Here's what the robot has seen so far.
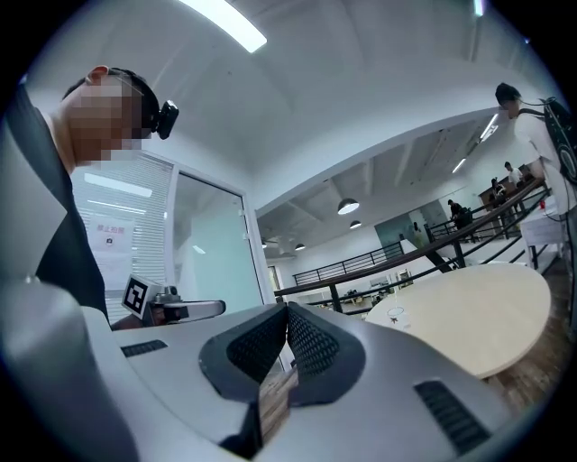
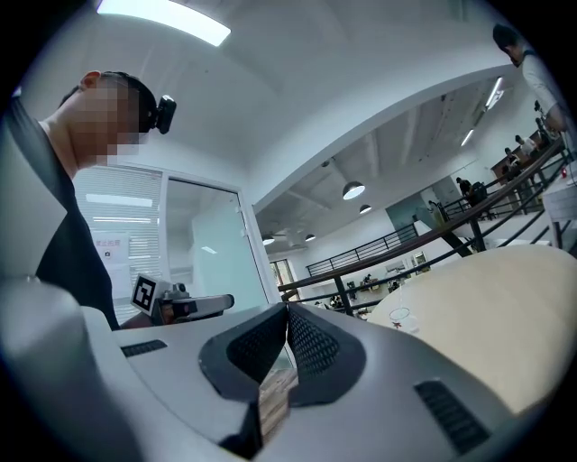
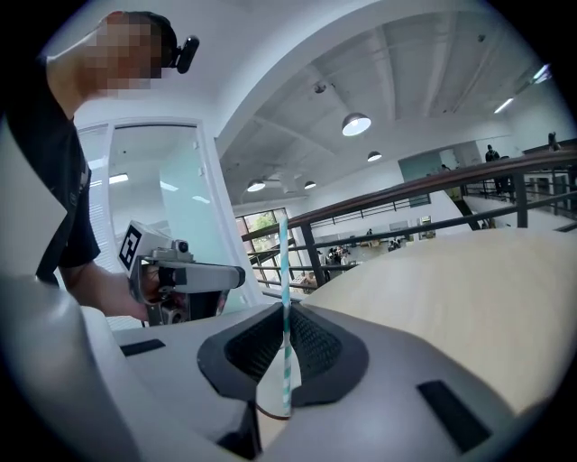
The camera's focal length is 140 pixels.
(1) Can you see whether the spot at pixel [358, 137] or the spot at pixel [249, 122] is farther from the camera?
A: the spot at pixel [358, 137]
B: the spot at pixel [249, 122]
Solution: A
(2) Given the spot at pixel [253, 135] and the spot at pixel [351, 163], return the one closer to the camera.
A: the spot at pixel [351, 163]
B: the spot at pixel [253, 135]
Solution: B
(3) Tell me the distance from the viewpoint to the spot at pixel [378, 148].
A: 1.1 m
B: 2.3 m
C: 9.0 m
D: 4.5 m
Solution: D
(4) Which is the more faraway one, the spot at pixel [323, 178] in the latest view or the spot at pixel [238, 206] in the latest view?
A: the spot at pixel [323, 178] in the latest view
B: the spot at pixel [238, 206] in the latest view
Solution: A
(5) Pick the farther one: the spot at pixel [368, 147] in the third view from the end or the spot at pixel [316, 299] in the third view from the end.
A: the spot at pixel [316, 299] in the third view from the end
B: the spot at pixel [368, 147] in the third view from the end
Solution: A
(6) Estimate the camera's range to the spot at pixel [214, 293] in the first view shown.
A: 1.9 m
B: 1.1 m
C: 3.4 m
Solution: B
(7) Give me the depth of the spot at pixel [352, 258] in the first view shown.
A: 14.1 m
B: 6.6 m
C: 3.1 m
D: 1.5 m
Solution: B
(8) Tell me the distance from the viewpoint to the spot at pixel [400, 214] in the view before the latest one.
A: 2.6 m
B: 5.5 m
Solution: B
